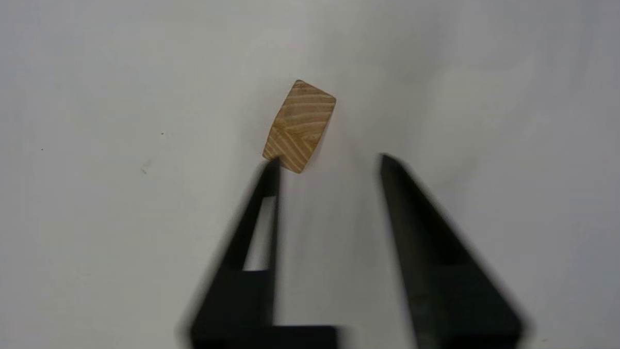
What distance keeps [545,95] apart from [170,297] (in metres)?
0.259

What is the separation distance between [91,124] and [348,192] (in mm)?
157

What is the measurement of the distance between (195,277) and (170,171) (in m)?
0.073

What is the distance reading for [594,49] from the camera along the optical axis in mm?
172

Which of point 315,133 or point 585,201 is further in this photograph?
point 585,201

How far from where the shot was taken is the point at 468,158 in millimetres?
189

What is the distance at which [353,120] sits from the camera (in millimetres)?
187

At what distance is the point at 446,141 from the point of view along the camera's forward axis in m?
0.187

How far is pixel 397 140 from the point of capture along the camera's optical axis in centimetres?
18.8

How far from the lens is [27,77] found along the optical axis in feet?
0.622

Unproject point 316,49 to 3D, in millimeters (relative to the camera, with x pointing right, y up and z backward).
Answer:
(4, 66, -178)

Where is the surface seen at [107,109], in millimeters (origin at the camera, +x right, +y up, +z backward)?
(-118, 37, -192)

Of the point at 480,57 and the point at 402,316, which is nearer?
the point at 480,57

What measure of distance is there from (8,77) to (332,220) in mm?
205

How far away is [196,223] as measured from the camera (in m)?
0.208

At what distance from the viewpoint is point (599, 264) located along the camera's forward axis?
202 millimetres
